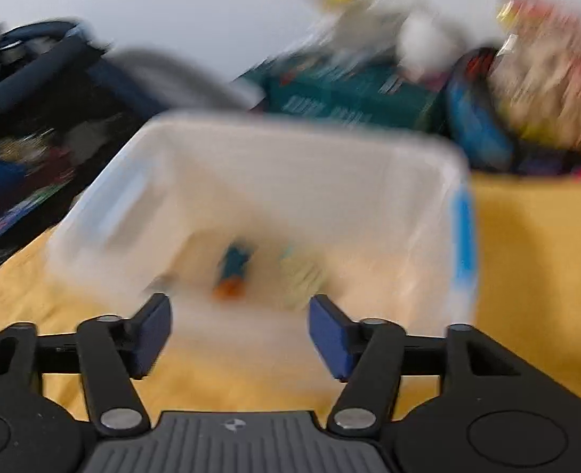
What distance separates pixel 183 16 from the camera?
2.612ft

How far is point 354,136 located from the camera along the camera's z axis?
0.965ft

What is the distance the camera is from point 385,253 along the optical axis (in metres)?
0.361

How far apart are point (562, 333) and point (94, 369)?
1.207 feet

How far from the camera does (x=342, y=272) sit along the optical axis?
37.4 cm

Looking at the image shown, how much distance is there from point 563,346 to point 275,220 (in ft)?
0.977

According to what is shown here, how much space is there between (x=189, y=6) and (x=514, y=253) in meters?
0.811

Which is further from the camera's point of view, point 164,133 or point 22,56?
point 22,56

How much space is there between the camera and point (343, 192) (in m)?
0.328

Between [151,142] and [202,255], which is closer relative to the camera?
[151,142]

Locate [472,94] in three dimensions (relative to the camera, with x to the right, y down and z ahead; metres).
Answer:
(0.224, -0.165, 0.423)

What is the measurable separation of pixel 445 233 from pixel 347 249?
129 mm

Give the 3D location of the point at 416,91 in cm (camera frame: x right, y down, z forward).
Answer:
(17.0, -18.8, 48.6)

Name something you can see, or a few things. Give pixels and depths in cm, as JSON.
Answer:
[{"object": "translucent white plastic bin", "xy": [261, 192], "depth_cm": 35.2}]

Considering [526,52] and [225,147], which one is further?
[526,52]

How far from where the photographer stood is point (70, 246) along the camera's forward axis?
0.789 ft

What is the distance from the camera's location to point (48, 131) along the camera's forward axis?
0.846 meters

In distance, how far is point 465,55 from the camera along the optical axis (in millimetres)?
472
